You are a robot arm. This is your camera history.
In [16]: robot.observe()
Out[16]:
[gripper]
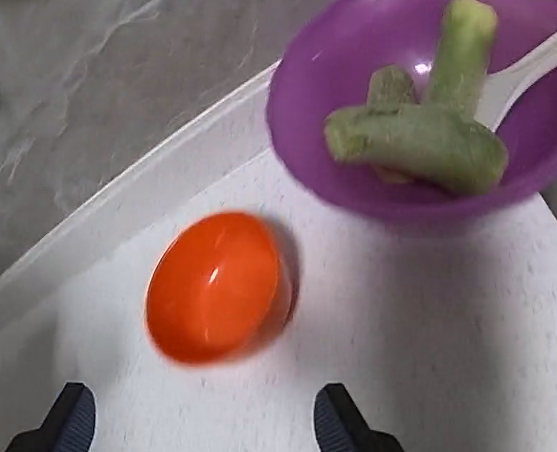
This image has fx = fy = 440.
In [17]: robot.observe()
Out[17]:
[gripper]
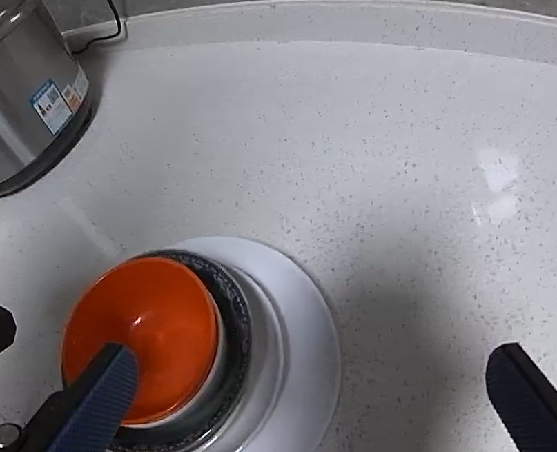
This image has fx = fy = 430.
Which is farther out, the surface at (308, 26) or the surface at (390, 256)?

It's the surface at (308, 26).

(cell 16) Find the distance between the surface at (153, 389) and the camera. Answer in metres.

0.308 metres.

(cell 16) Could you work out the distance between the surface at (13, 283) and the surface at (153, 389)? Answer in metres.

The distance is about 0.246 metres.

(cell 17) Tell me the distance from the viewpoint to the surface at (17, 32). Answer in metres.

Maybe 0.374 metres.

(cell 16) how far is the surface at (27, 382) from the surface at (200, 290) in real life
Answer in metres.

0.255 metres

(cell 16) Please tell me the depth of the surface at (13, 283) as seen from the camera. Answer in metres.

It's roughly 0.430 metres from the lens.

